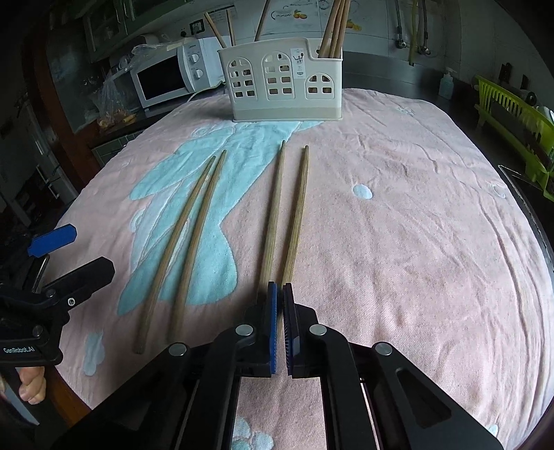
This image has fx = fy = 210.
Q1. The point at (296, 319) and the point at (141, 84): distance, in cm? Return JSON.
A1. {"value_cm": 116.4}

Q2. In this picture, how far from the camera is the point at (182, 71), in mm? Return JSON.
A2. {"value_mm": 607}

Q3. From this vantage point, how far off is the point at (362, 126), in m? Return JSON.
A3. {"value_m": 0.280}

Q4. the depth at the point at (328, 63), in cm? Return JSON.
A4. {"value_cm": 22.8}

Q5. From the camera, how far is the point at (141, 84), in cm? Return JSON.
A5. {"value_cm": 67.6}

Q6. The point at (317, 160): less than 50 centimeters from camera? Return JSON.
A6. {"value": true}

